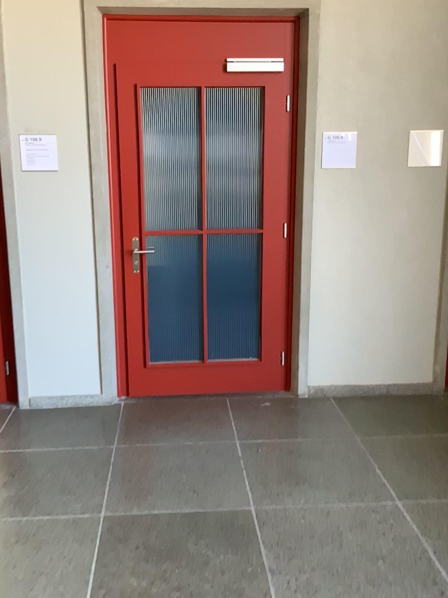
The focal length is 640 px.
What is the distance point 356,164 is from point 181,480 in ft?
7.13

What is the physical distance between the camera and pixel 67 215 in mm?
3893

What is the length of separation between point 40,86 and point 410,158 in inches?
90.1

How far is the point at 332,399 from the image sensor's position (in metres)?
4.25

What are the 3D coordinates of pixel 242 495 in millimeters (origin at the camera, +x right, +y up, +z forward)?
(86, -938, 3077)

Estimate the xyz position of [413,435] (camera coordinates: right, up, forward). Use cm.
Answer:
(109, -78, 373)

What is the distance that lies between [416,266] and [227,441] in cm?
168

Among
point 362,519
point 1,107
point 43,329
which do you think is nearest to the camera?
point 362,519

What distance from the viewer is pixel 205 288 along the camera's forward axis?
4.18 m

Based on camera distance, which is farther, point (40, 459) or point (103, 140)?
point (103, 140)

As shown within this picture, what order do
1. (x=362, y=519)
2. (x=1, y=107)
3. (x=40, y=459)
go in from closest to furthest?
(x=362, y=519) → (x=40, y=459) → (x=1, y=107)

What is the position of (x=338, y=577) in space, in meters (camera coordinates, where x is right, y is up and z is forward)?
(0.44, -1.07, 2.51)

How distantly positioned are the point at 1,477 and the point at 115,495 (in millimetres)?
622

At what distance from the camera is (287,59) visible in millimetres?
3851

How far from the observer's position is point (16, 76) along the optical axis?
370 centimetres

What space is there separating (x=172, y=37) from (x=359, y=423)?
2.56m

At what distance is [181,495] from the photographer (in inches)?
121

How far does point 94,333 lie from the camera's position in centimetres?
409

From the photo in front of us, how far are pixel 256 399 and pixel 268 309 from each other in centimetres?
61

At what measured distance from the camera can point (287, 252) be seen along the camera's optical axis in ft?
13.5

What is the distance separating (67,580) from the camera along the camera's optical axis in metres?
2.47

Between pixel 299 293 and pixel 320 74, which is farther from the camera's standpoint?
pixel 299 293

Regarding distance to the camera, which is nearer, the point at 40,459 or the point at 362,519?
the point at 362,519
